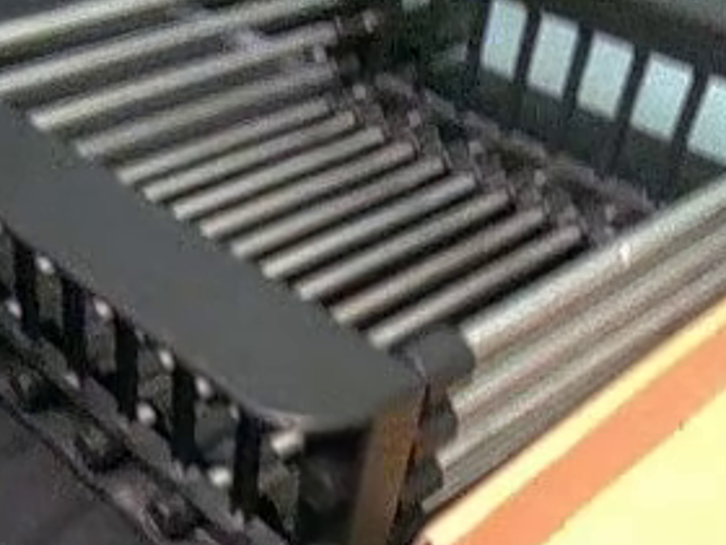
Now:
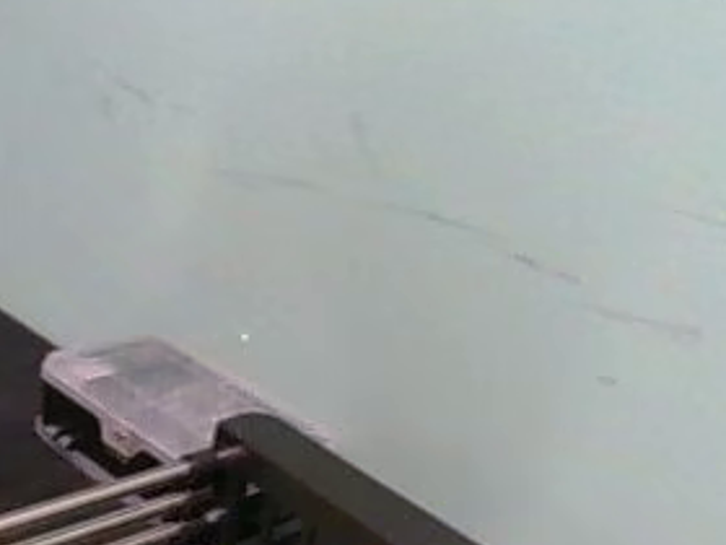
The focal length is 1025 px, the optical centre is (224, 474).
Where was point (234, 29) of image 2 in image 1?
out of view
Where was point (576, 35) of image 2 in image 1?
out of view
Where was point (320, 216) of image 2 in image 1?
out of view
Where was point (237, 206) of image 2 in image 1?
out of view
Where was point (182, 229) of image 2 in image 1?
out of view
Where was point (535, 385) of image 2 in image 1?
out of view
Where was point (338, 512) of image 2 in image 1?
out of view
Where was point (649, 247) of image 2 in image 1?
out of view
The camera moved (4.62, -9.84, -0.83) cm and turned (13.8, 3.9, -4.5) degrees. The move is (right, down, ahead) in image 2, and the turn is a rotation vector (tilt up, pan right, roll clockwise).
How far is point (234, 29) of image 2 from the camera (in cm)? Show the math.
Same point in image 1: out of view, so can't triangulate
Depth ~ 54.1 cm
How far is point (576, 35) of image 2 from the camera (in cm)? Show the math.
Same point in image 1: out of view, so can't triangulate
Depth ~ 40.5 cm
